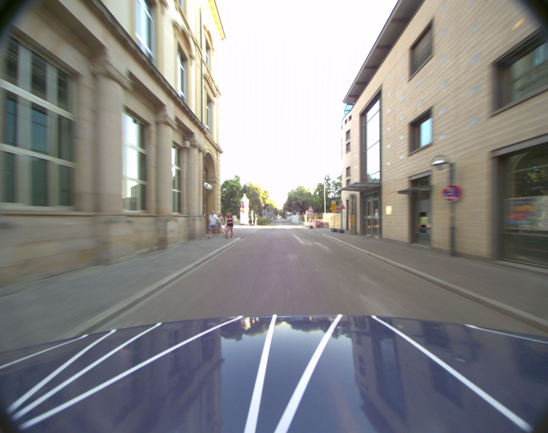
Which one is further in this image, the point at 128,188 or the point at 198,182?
the point at 198,182

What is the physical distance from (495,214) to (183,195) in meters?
12.9

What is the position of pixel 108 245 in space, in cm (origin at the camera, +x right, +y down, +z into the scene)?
(-478, 76, 552)

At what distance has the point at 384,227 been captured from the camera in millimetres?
11479

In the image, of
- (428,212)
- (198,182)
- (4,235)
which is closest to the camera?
(4,235)

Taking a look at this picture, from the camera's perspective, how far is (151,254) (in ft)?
26.0

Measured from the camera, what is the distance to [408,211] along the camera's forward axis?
9.34 m

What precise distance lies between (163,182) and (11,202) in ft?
15.1

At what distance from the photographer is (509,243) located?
5.57m

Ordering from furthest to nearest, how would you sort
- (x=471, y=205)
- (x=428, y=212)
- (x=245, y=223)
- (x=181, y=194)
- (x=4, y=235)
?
1. (x=245, y=223)
2. (x=181, y=194)
3. (x=428, y=212)
4. (x=471, y=205)
5. (x=4, y=235)

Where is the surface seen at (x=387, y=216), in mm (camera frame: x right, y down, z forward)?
(6486, -118, 11065)

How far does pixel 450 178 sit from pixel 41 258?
12040 mm

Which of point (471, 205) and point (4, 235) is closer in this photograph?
point (4, 235)

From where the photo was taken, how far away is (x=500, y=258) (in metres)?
5.63

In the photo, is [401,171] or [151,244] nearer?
[151,244]

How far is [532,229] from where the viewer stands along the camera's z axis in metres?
4.99

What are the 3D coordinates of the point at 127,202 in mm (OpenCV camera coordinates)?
(-5624, -614, 7320)

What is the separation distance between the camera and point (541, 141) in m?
4.57

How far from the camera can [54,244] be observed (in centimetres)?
456

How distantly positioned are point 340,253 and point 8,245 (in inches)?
382

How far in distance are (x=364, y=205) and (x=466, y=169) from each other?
337 inches

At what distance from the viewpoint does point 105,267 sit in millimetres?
5454

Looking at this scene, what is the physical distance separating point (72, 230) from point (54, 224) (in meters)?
0.45
